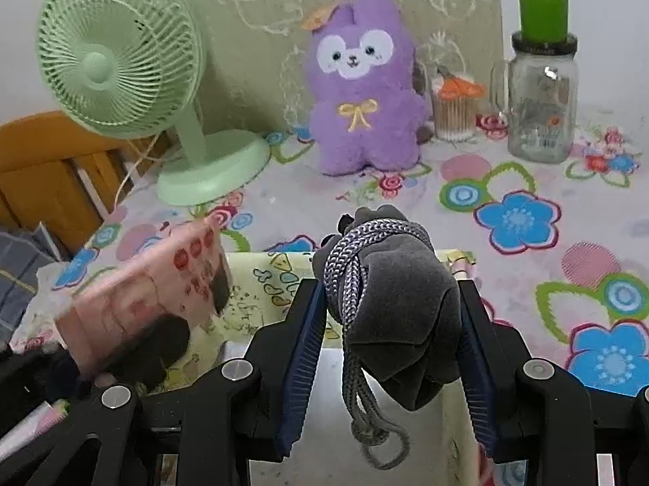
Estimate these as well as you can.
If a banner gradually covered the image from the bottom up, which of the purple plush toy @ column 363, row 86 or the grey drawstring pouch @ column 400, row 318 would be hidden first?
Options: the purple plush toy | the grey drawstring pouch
the grey drawstring pouch
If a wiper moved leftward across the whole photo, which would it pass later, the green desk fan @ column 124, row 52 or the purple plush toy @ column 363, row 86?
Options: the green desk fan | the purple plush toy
the green desk fan
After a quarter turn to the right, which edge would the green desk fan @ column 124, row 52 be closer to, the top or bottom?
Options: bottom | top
top
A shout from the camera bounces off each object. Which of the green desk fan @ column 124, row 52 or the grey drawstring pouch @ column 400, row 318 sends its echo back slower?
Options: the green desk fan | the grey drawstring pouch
the green desk fan
